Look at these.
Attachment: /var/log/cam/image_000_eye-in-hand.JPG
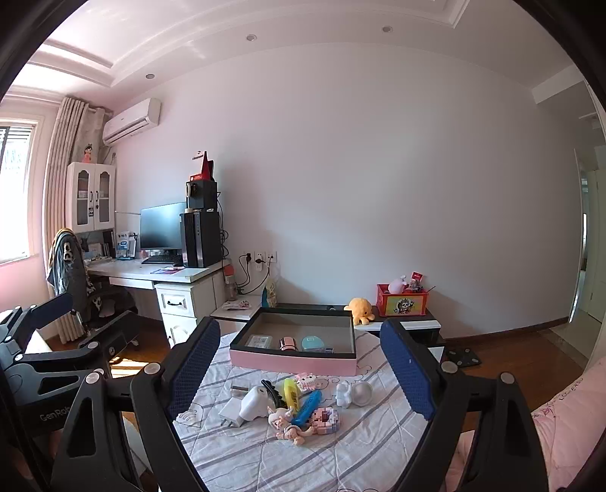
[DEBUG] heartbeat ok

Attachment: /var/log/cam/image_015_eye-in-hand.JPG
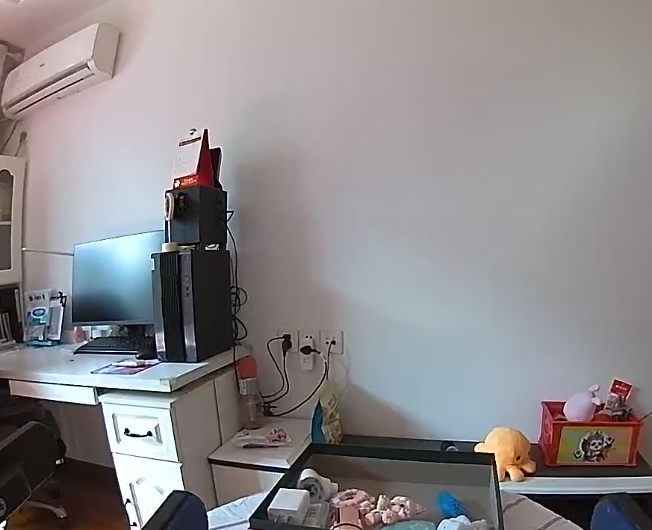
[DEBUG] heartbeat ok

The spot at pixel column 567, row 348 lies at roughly 4.7 feet from the camera.
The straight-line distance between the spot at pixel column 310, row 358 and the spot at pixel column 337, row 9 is 4.6 feet.
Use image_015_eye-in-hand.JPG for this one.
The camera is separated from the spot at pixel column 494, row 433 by 4.1 feet.
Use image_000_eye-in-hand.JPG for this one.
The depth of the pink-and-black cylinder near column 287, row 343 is 1.7 feet.
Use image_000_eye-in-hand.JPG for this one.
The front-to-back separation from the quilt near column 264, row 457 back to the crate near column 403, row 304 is 3.7 feet.
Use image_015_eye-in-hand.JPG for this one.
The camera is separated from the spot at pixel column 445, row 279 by 5.1 feet.
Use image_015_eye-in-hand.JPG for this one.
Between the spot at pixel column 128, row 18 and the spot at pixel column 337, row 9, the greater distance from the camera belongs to the spot at pixel column 128, row 18.
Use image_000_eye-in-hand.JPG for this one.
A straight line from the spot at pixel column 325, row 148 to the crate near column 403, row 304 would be 3.9 feet long.
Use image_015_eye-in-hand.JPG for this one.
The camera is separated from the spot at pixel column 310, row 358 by 5.5 feet.
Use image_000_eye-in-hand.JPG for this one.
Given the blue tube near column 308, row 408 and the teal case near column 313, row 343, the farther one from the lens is the teal case.
